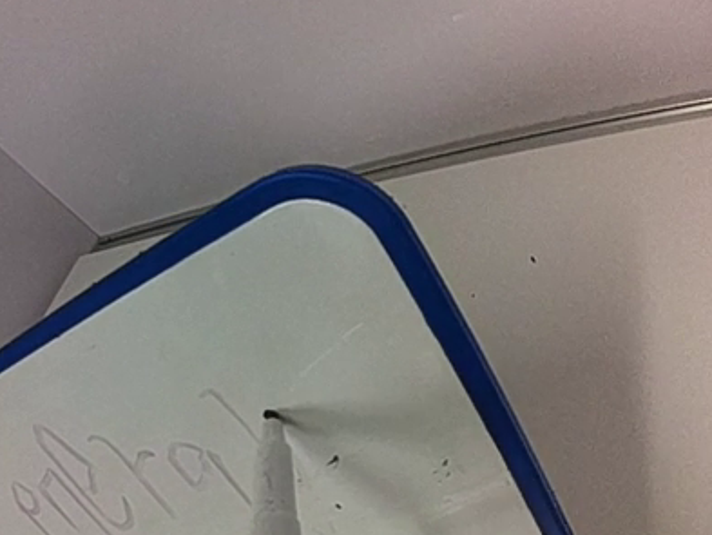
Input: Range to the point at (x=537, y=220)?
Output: Looking through the camera, the point at (x=537, y=220) is about 38.4 centimetres away.
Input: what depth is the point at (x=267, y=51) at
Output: The distance from the camera to the point at (x=267, y=51) is 50.0 centimetres.
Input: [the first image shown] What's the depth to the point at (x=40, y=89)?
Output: The point at (x=40, y=89) is at a depth of 61.5 centimetres.
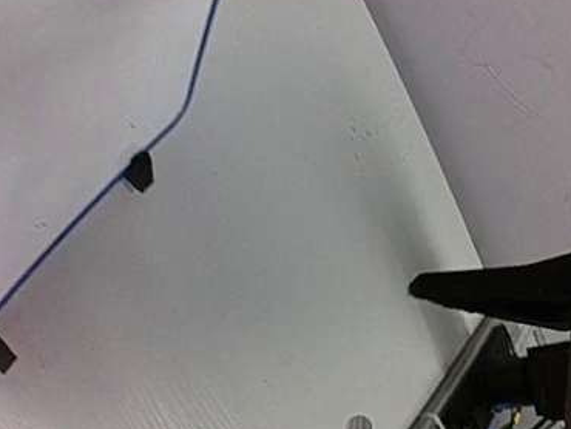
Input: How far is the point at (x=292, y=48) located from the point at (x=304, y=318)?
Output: The straight-line distance between the point at (x=292, y=48) and the point at (x=304, y=318) is 28.1 centimetres.
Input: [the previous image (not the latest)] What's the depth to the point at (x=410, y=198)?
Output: Seen from the camera, the point at (x=410, y=198) lies at a depth of 47.0 centimetres.
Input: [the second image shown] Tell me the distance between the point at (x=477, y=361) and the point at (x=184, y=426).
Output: The point at (x=477, y=361) and the point at (x=184, y=426) sit about 39.2 centimetres from each other.
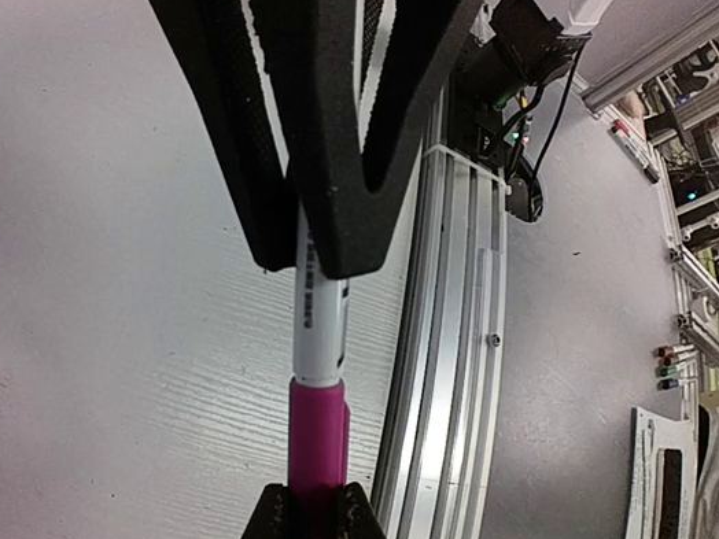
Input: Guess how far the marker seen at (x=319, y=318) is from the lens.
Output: The distance from the camera to the marker seen at (x=319, y=318) is 8.3 centimetres.
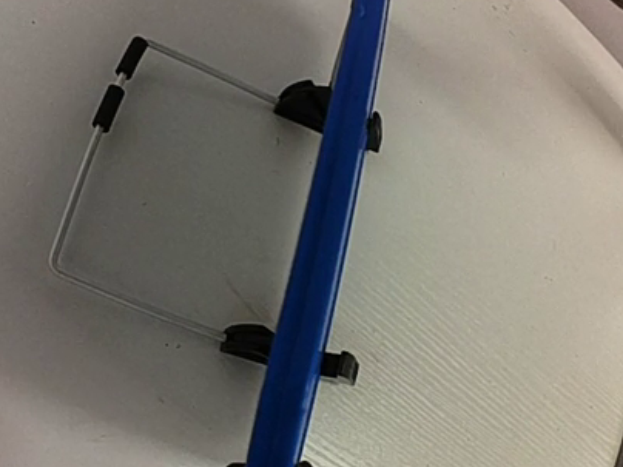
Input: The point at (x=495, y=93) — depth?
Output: From where the picture was taken, the point at (x=495, y=93) is about 44.6 centimetres away.
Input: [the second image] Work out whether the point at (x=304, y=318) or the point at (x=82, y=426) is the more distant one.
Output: For the point at (x=304, y=318) versus the point at (x=82, y=426), the deeper object is the point at (x=304, y=318).
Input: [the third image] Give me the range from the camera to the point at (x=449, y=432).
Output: Relative to the camera, the point at (x=449, y=432) sits at a depth of 34.2 centimetres.
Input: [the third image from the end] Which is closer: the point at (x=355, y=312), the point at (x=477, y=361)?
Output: Of the point at (x=355, y=312) and the point at (x=477, y=361), nearest the camera position is the point at (x=355, y=312).
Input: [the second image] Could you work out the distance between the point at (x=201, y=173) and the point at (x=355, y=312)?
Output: The point at (x=201, y=173) and the point at (x=355, y=312) are 20.1 centimetres apart.
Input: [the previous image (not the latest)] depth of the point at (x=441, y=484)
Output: The distance from the camera to the point at (x=441, y=484) is 32.1 centimetres.
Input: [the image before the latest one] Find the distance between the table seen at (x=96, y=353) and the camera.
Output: The image puts the table seen at (x=96, y=353) at a depth of 23.9 centimetres.
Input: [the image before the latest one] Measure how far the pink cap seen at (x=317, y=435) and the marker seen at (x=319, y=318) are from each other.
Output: The real-world distance between the pink cap seen at (x=317, y=435) and the marker seen at (x=319, y=318) is approximately 2.3 centimetres.
